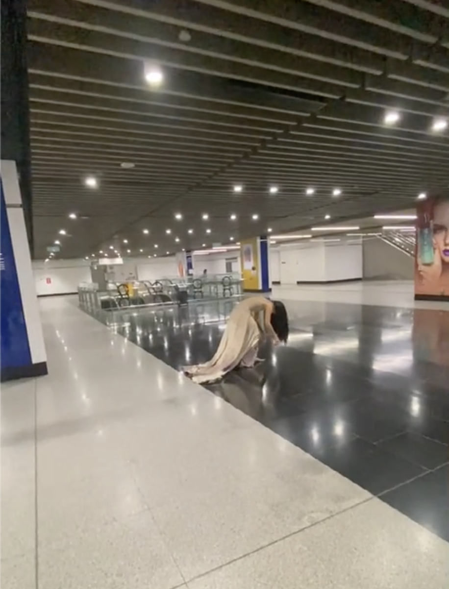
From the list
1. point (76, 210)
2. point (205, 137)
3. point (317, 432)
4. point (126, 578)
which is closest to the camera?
point (126, 578)

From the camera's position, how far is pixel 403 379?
14.4 ft

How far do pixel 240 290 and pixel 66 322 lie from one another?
7.79 metres

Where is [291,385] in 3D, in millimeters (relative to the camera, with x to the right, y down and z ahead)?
(824, 1117, 4336)

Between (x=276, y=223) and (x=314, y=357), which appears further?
(x=276, y=223)

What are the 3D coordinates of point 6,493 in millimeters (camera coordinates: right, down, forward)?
(-1467, 1338, 2383)

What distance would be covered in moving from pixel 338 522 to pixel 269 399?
196cm

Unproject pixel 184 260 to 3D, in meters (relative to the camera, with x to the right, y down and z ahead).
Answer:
(-3.36, -2.82, 29.84)

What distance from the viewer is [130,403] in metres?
4.01

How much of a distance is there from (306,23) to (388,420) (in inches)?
135

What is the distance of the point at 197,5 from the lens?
104 inches

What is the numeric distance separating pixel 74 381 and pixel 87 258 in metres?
31.0

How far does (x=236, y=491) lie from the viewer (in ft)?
7.49

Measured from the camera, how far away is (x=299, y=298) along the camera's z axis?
15.9 metres

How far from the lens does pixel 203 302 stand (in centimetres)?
1598

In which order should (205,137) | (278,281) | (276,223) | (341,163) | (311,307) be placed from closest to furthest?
(205,137)
(341,163)
(311,307)
(276,223)
(278,281)

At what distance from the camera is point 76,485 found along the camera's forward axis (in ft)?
8.05

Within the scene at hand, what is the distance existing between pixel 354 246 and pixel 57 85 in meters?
25.3

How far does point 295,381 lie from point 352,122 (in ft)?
11.6

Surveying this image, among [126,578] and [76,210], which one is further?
[76,210]

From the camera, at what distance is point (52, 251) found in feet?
72.3

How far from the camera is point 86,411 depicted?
3.85m

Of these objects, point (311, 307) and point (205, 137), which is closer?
point (205, 137)
